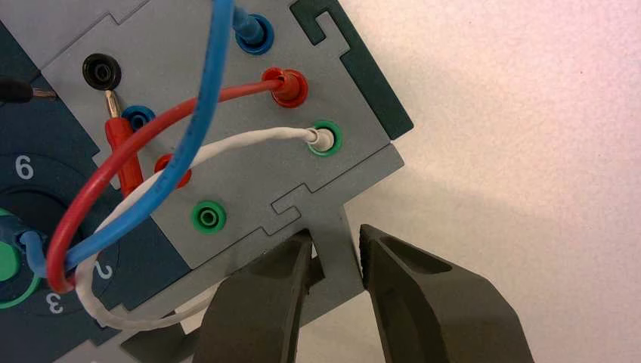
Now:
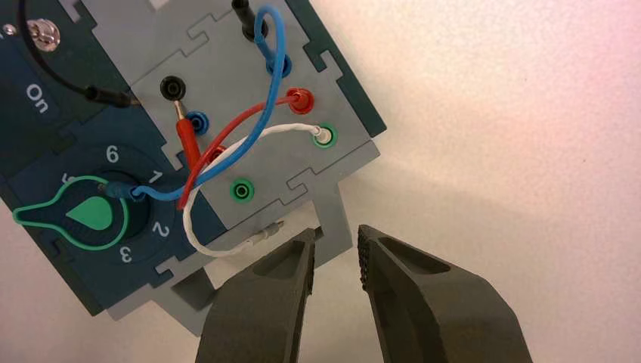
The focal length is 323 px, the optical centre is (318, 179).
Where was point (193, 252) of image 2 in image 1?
[148, 298]
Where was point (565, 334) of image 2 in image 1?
out of view
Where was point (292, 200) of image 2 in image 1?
[279, 228]
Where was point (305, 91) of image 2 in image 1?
[295, 73]
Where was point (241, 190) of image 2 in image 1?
[207, 217]
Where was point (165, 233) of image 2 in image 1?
[107, 274]
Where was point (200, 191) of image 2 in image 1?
[149, 220]
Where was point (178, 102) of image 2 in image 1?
[110, 93]
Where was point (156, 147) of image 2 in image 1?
[85, 157]
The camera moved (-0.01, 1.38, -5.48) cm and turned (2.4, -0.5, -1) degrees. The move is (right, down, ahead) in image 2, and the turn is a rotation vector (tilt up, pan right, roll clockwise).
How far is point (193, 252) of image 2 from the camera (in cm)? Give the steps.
In image 1: (148, 298)
Lens distortion: small
With the camera's turn undone = (148, 298) rotated by (-2.4, 0.5, 1) degrees = (147, 310)
Disparity in y = 310 − 252 = 58 px
Pixels from centre = 310 − 179 = 131 px
Depth = (focal length × move down − pixels from centre × move ahead) ÷ disparity = (323 × 1.38 − 131 × (-5.48)) ÷ 58 = (445.74 − (-717.88)) ÷ 58 = 1163.62 ÷ 58 = 20.1 cm
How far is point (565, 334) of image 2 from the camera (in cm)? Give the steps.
In image 1: out of view, so can't triangulate
Depth by eye ≈ 22.8 cm
